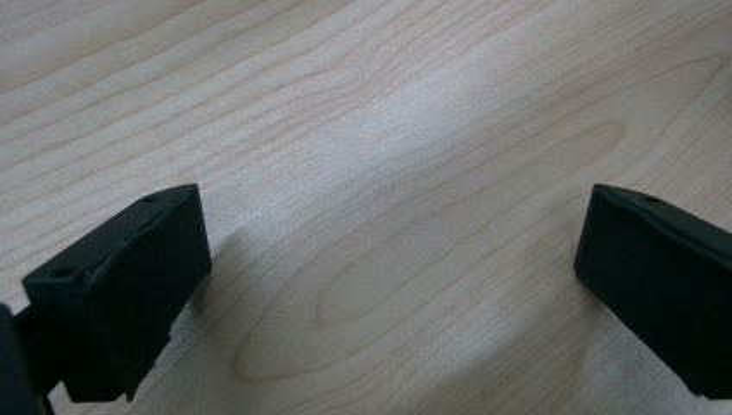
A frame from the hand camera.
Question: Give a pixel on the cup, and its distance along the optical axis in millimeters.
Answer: Not visible

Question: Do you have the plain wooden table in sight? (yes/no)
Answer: Yes

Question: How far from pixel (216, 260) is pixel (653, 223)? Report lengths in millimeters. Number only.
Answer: 95

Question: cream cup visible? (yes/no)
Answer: No

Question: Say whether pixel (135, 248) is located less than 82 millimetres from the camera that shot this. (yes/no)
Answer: Yes

